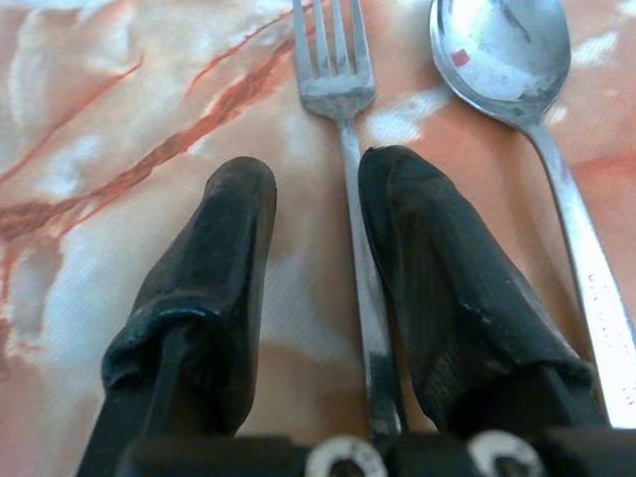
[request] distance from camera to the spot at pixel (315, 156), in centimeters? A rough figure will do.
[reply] 12 centimeters
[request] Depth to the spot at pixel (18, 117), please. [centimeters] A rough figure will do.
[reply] 14 centimeters
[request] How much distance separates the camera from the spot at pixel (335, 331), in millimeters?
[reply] 90 millimeters
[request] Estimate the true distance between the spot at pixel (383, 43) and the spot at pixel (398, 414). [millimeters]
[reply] 114 millimeters
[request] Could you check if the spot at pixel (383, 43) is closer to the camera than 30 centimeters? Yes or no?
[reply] yes
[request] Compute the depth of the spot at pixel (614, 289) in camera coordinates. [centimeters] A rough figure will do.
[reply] 8 centimeters
